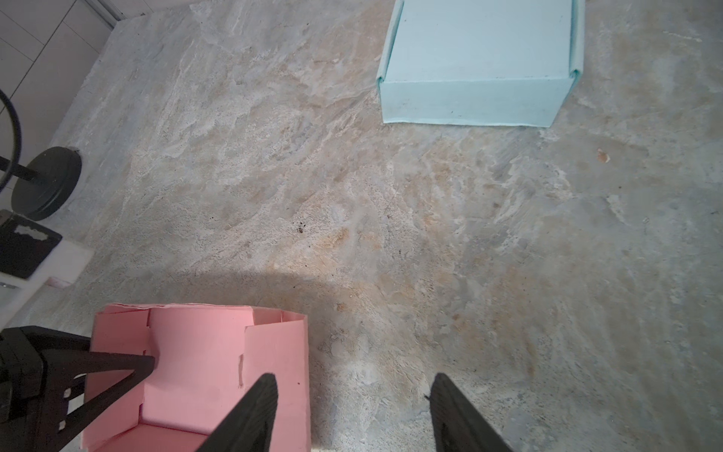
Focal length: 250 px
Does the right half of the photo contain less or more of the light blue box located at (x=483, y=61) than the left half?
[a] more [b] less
[a] more
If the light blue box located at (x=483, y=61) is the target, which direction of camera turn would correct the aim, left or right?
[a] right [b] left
[a] right
